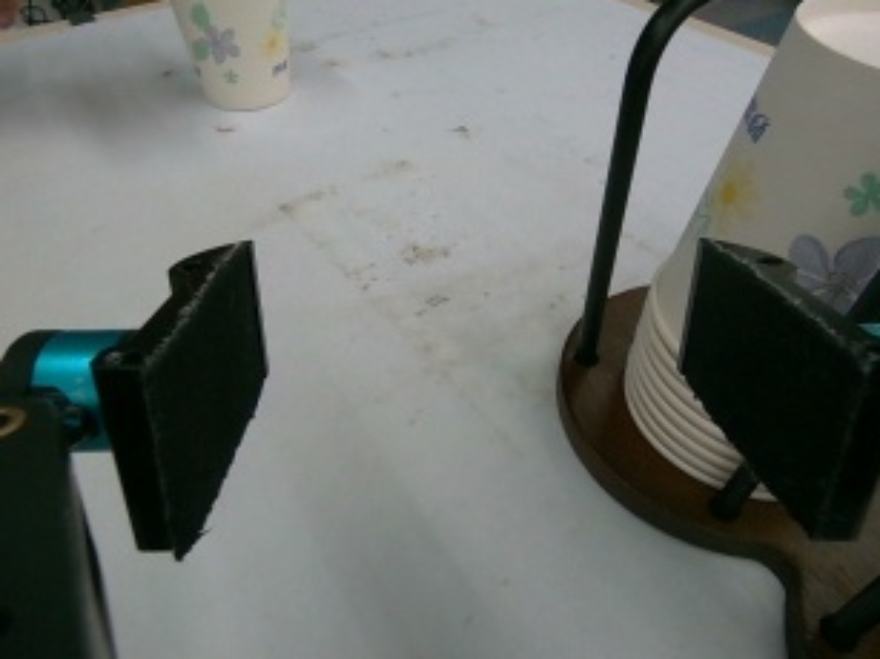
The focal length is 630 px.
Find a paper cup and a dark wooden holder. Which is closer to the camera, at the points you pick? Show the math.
Paper cup: pixel (227, 4), depth ≈ 33.9 cm
Dark wooden holder: pixel (824, 568), depth ≈ 16.5 cm
Comparison: 16.5 < 33.9
Answer: dark wooden holder
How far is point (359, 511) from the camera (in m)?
0.188
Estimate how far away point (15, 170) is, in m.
0.331
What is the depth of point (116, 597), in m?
0.170
